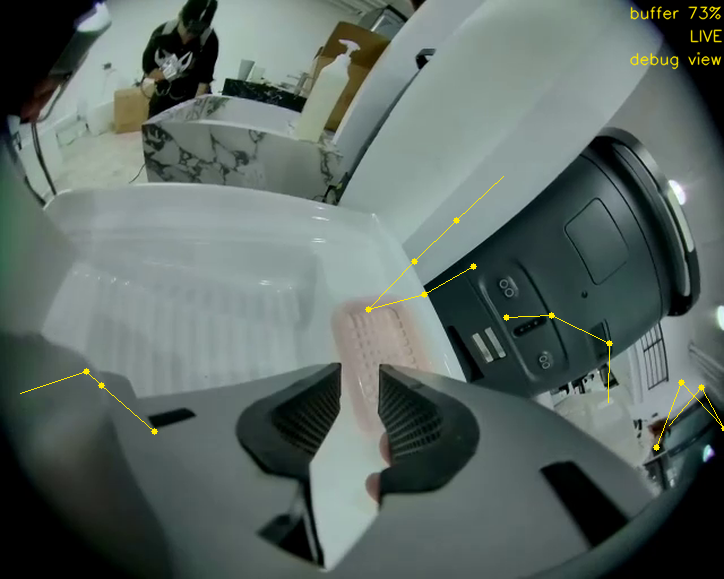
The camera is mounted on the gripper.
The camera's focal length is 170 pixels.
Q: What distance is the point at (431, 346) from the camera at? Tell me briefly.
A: Looks like 17.2 cm.
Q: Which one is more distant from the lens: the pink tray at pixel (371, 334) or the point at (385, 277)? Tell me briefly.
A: The more distant is the point at (385, 277).
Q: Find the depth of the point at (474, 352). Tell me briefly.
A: 43.6 cm or so.
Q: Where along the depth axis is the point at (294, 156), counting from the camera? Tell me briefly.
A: Looks like 32.1 cm.
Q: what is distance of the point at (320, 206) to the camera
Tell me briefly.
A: The point at (320, 206) sits about 20.6 cm away.
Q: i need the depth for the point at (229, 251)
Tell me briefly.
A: Roughly 14.0 cm.
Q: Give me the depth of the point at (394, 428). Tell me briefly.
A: 8.5 cm.
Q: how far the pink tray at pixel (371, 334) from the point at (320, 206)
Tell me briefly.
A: ~16.8 cm
